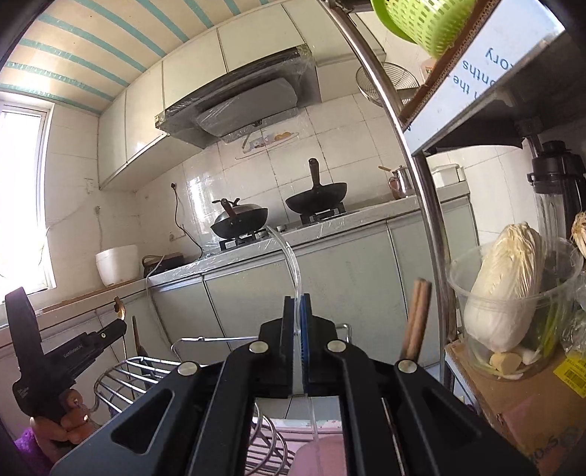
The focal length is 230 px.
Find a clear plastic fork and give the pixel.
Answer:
(287,254)

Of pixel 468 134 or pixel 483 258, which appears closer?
pixel 468 134

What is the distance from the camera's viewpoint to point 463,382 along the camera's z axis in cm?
22.4

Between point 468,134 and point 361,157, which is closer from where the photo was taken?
point 468,134

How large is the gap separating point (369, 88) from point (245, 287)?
80.5 centimetres

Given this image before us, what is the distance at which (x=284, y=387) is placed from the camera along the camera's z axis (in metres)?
0.068

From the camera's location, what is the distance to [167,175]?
1570 mm

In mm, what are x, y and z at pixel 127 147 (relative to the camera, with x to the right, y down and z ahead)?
(-1127, -624, 1171)

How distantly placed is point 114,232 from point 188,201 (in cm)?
66.4

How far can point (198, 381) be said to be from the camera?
0.061 m

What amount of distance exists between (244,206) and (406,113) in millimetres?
948

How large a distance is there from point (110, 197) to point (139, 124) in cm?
63.9

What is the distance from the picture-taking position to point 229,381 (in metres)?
0.059

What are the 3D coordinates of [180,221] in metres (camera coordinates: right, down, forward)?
(-0.842, -0.123, 1.569)

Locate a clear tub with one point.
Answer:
(511, 295)

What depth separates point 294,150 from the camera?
137.7 cm

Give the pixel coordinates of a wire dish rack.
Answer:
[138, 373]

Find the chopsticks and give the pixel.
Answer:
(418, 317)

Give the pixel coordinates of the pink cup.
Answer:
(324, 459)

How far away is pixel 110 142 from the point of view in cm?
120.5

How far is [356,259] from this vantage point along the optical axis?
80.7 centimetres
